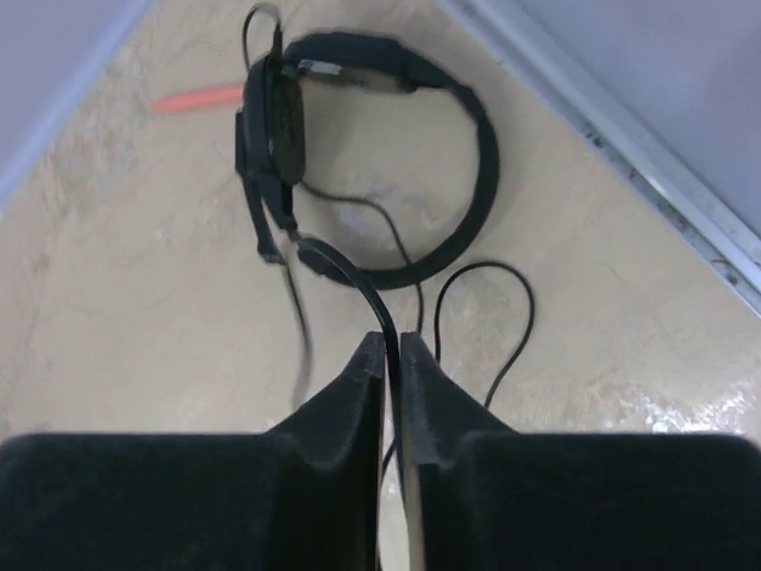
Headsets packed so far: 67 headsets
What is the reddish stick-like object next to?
It is next to the ear cup of the black headset, partly behind it.

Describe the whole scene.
A black headset with a thin cable lies on a beige surface, with a reddish stick-like object beside it. Two dark gripper fingers reach in from the bottom of the view, and the cable runs down towards them. Pale greyish panels or edges border the surface in the upper corners.

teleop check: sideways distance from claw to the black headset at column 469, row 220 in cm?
right: 4.8

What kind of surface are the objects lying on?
They are lying on a smooth beige surface with some shiny and mottled patches.

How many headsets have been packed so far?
67 headsets

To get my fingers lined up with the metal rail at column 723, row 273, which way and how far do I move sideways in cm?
right: 20.7

